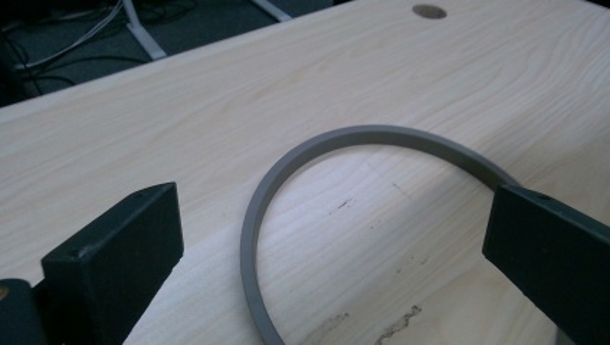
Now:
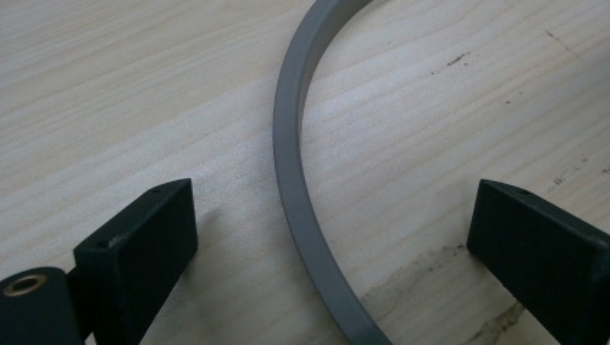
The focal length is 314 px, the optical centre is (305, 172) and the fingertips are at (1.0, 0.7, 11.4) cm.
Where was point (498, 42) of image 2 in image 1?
[366, 191]
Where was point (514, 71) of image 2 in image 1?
[375, 208]
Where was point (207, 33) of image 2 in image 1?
[199, 197]
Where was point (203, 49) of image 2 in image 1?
[196, 208]
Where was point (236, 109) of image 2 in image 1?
[217, 245]
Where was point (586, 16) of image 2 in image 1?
[413, 173]
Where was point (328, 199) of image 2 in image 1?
[272, 294]
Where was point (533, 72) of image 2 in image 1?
[385, 208]
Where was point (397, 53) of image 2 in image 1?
[310, 203]
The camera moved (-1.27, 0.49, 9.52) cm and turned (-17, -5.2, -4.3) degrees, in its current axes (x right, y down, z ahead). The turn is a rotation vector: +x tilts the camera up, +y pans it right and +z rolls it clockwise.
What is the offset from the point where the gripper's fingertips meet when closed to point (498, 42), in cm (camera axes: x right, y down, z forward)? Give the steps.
Same point in image 1: (366, 191)
Lens distortion: small
Without the rotation = (366, 191) rotated by (17, 5.2, 4.3) degrees = (400, 102)
Disparity in x = 400 - 498 = -98 px
Pixels from centre = 400 - 305 = 95 px
Depth = (focal length * move right - pixels from centre * move ahead) / disparity = (314 * (-1.27) - 95 * 9.52) / (-98) = (-398.78 - 904.4) / (-98) = -1303.18 / (-98) = 13.3 cm
Right of the camera: about 8.3 cm
Down from the camera: about -5.6 cm
From the fingertips = (right, down, depth) - fingertips = (8.3, -5.6, 13.3) - (1.0, 0.7, 11.4) = (7.3, -6.3, 1.9) cm
If I closed now, would that point be between the fingertips? no
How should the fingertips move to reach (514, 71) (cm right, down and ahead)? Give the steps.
Same point in image 1: (375, 208)
Lens distortion: small
Without the rotation = (375, 208) rotated by (17, 5.2, 4.3) degrees = (407, 120)
Disparity in x = 407 - 514 = -107 px
Pixels from centre = 407 - 305 = 102 px
Depth = (focal length * move right - pixels from centre * move ahead) / disparity = (314 * (-1.27) - 102 * 9.52) / (-107) = (-398.78 - 971.04) / (-107) = -1369.82 / (-107) = 12.8 cm
Right of the camera = (x - centre x) * depth / focal length = (514 - 305) * 12.8 / 314 = 8.5 cm
Down from the camera = (y - centre y) * depth / focal length = (71 - 172) * 12.8 / 314 = -4.1 cm
From the fingertips = (right, down, depth) - fingertips = (8.5, -4.1, 12.8) - (1.0, 0.7, 11.4) = (7.5, -4.8, 1.4) cm
If I closed now, would that point be between the fingertips? no
